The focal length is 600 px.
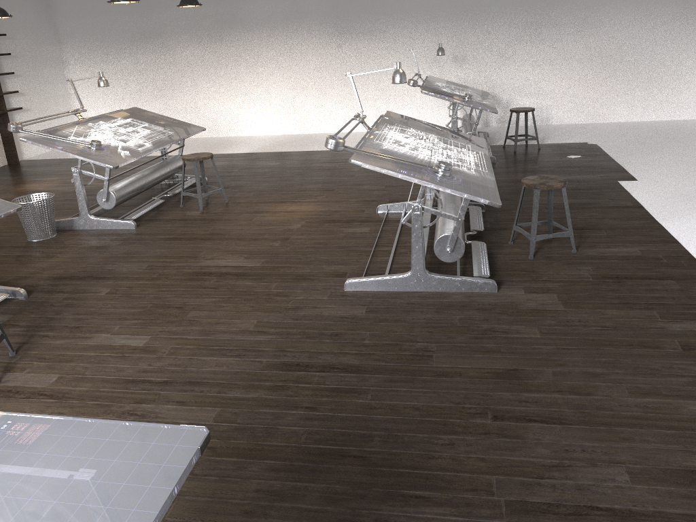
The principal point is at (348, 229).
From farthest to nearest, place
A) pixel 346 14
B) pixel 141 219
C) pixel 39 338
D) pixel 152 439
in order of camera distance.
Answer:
pixel 346 14, pixel 141 219, pixel 39 338, pixel 152 439

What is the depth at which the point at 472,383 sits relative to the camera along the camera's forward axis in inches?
113

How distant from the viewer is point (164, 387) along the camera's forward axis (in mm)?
2998

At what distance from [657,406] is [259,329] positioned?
2079mm

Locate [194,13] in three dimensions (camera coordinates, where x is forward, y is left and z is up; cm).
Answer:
(988, 253, 354)

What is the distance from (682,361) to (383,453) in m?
1.58

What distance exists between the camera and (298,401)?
280 centimetres

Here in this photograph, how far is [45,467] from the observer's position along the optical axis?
130cm

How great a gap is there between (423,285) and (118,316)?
1.94m

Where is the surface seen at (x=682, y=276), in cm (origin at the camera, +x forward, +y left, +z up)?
(383, -213, -30)

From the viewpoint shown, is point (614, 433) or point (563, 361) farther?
point (563, 361)

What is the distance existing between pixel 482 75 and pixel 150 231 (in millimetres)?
6067

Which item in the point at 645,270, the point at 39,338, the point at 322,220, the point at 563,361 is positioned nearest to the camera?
the point at 563,361

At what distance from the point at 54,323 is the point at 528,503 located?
9.86 ft

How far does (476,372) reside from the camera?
2.94 metres

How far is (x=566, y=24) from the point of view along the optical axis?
29.5 feet

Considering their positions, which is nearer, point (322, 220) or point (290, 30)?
point (322, 220)

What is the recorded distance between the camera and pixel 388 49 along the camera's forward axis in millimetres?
9547

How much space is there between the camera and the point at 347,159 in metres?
7.95

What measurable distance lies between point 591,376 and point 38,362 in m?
2.90

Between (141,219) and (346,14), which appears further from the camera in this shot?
(346,14)

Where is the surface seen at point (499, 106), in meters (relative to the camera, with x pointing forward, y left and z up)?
(9.53, -2.41, 1.95)

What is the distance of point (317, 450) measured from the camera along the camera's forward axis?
2.46 m
